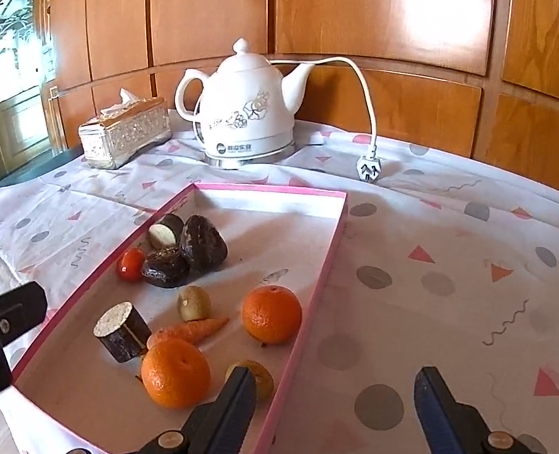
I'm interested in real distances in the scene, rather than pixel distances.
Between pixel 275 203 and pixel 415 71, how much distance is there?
1.024 feet

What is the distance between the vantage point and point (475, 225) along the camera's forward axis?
0.336 m

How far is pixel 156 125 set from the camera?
0.664 m

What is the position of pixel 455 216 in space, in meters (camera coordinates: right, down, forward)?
(0.194, -0.017, 0.346)

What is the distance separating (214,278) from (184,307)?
0.186ft

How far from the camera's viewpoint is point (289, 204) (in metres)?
0.369

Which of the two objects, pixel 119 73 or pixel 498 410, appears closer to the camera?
pixel 498 410

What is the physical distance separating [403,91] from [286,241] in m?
0.331

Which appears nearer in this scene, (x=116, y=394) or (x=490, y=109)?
(x=116, y=394)

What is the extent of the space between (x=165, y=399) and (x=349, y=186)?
0.316m

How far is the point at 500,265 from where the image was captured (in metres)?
0.284

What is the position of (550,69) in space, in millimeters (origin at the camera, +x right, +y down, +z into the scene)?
(355, -242, 326)

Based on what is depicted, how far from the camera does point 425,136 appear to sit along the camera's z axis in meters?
0.492

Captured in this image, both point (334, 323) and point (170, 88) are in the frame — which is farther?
point (170, 88)

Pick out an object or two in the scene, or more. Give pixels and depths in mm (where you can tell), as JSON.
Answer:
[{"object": "shallow pink-rimmed tray", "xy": [325, 272]}, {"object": "small carrot", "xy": [192, 329], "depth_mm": 218}, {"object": "silver tissue box", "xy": [125, 131], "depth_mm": 603}, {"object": "tomato", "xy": [131, 263], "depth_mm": 278}, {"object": "white electric kettle", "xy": [247, 116], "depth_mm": 477}, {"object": "loose plug", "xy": [369, 167], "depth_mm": 442}]

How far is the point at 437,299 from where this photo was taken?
249 mm

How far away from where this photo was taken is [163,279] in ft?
0.871

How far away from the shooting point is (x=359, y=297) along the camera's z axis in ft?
0.827
